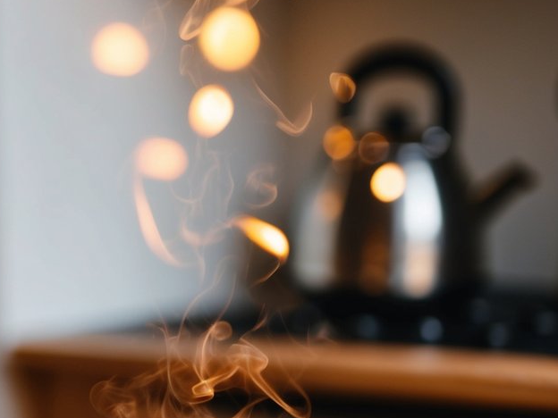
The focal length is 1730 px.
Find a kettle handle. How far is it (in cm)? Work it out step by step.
Position in the image: (412, 64)
Edge pixels: (351, 65), (457, 89)
Size in pixels = sqrt((457 - 351)^2 + (89 - 65)^2) = 109 px
True size: about 9.9 cm
Depth = focal length * true size / size in pixels = 1730 * 9.9 / 109 = 157.1 cm
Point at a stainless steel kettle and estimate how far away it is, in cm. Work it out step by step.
Position in the image: (395, 196)
Edge pixels: (371, 296), (430, 53)
Size in pixels = sqrt((430 - 371)^2 + (296 - 53)^2) = 250 px
True size: about 23.1 cm
Depth = focal length * true size / size in pixels = 1730 * 23.1 / 250 = 159.9 cm
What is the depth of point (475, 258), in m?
1.631
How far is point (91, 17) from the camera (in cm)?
166.0
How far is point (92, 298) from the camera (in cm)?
173.3
